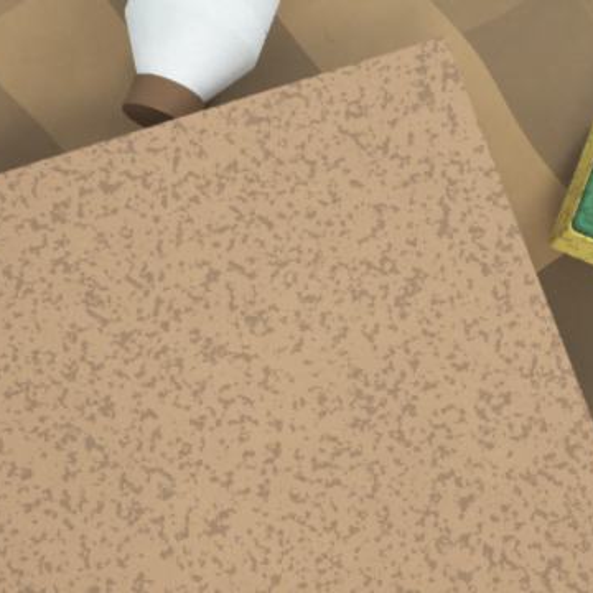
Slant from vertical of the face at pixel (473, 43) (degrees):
90
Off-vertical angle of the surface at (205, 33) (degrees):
51
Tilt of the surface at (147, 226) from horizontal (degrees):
0
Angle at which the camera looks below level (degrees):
80
